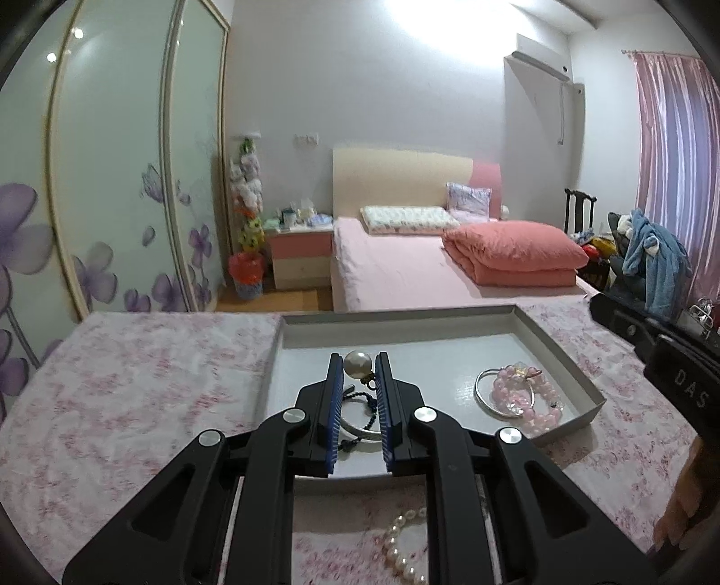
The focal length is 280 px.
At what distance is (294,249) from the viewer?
189.9 centimetres

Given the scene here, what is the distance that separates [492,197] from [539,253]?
1266mm

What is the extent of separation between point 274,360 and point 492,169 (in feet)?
8.09

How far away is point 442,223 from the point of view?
1783mm

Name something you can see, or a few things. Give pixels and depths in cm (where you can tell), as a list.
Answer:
- large pearl earring (358,366): 12.7 cm
- shallow grey tray (563,356): 25.4 cm
- pearl necklace (401,549)
- flowered wardrobe (113,180)
- pink quilt (513,256): 108.6 cm
- dark cord (360,421)

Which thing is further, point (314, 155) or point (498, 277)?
point (314, 155)

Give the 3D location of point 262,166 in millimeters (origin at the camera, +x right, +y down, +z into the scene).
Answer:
(-746, -970, 1899)

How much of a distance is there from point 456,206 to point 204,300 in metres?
1.98

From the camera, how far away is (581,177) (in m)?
2.10

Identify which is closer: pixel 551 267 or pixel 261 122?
pixel 551 267

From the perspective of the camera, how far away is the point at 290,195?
203.9 cm

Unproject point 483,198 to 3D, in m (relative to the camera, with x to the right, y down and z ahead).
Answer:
(1.030, -0.784, 2.058)

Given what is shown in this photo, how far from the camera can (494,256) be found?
1.09 meters

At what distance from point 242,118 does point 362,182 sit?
1.10 meters

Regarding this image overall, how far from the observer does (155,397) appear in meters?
0.22

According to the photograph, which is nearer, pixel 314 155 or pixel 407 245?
pixel 407 245

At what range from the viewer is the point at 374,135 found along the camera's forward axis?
6.274 feet

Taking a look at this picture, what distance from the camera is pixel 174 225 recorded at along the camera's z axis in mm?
1208
